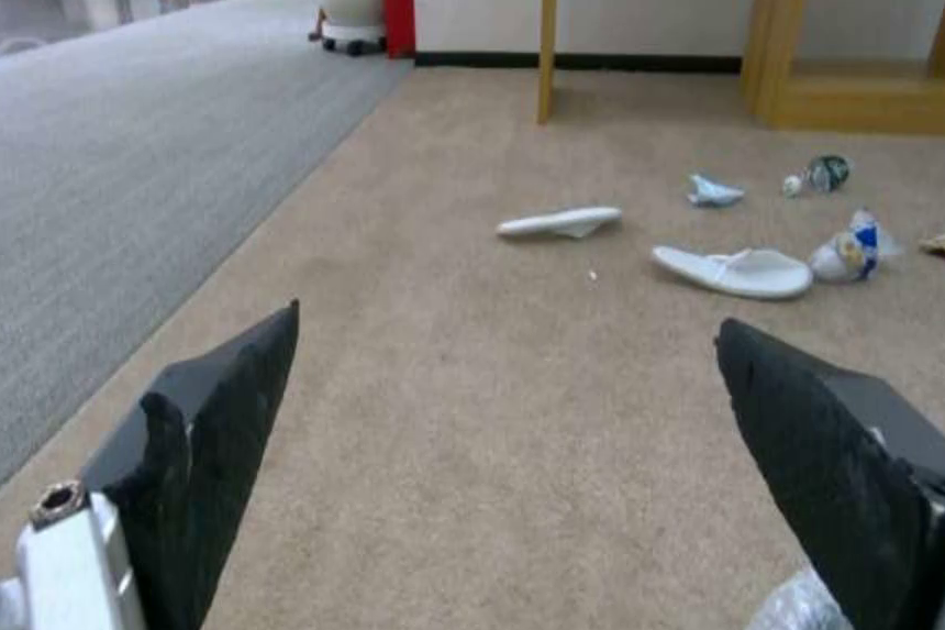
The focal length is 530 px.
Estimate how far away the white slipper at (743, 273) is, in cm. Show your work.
True size ≈ 23.1 cm
Opposite edges: (669, 270), (812, 276)
Size in pixels = √((812 - 669)² + (276 - 270)²) = 143 px
Depth = focal length · true size / size in pixels = 530 · 23.1 / 143 = 85.6 cm
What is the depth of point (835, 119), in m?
1.476
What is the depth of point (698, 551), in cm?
55.0
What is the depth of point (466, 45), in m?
2.165
